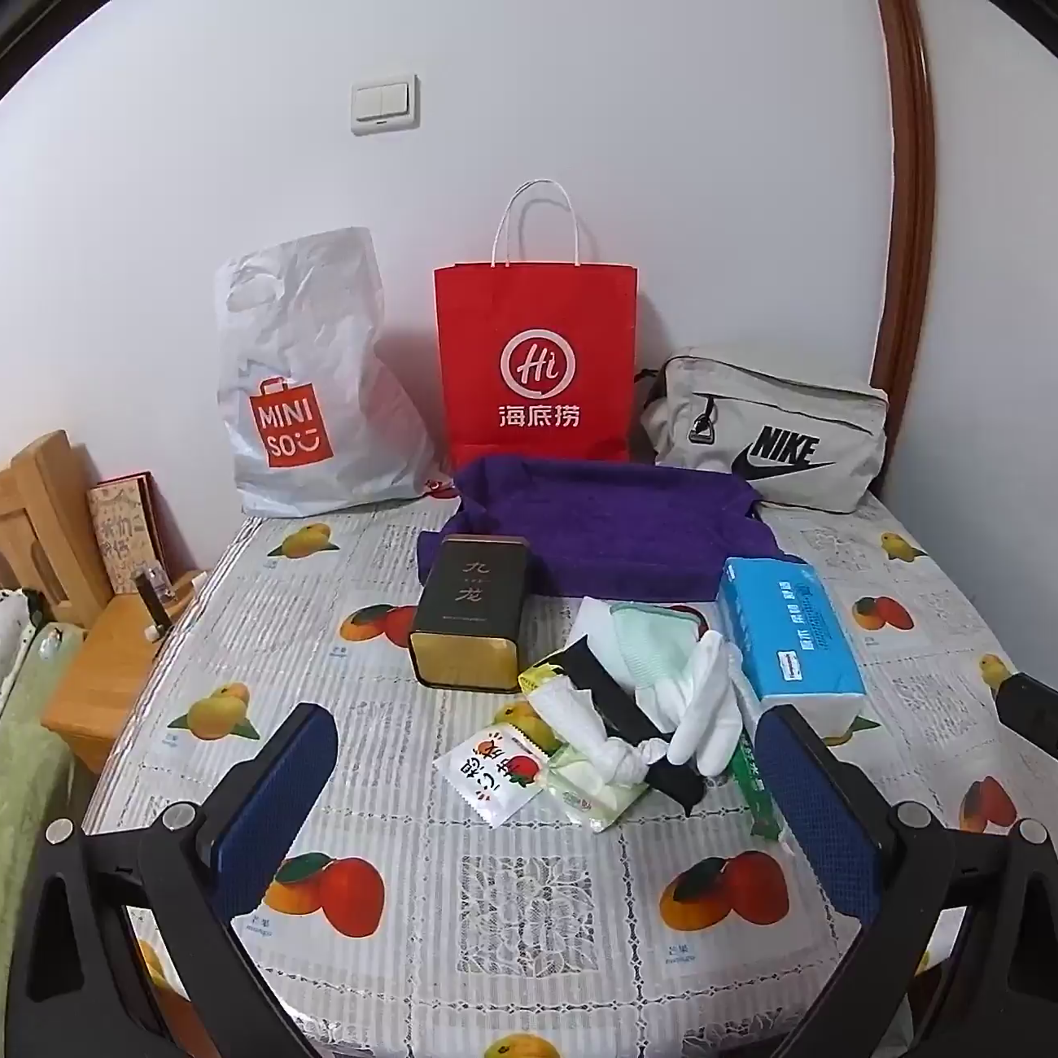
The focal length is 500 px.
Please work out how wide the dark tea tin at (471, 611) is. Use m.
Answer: about 0.078 m
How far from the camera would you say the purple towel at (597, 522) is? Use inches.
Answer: about 22.0 in
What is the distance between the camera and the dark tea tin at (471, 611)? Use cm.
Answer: about 35.5 cm
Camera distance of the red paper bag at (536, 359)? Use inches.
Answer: about 21.3 in
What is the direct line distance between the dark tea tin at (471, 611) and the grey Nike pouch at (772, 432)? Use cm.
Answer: about 45.2 cm
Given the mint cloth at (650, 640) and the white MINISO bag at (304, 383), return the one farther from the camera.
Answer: the white MINISO bag
